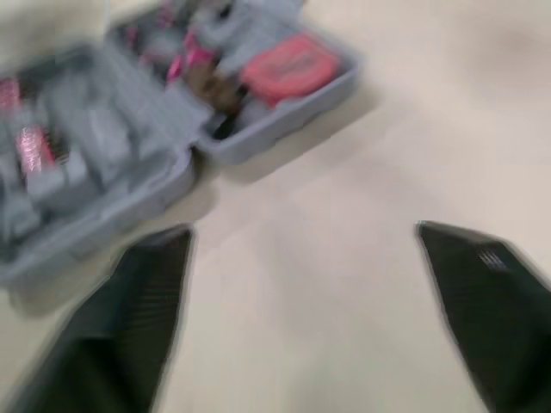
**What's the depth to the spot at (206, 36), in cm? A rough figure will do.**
approx. 25 cm

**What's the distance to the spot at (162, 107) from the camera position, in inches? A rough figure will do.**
approx. 8 in

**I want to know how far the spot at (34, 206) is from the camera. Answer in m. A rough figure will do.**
approx. 0.18 m

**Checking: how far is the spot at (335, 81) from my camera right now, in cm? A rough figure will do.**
approx. 19 cm

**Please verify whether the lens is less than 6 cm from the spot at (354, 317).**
no

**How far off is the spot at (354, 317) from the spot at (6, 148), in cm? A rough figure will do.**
approx. 24 cm

